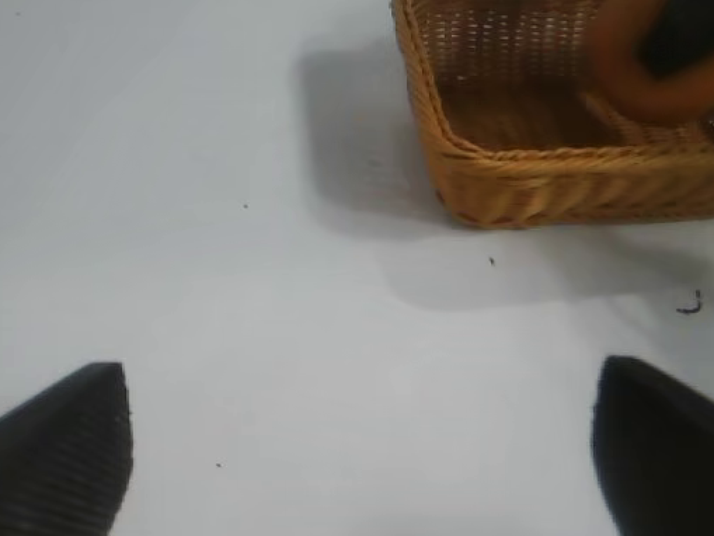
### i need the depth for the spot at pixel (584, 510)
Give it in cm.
36.3

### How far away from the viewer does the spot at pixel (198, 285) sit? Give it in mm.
429

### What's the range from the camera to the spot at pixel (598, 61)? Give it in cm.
45.2

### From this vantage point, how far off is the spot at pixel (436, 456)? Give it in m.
0.374

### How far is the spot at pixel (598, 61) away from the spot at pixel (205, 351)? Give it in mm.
298

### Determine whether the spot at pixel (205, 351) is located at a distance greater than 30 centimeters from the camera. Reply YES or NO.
YES

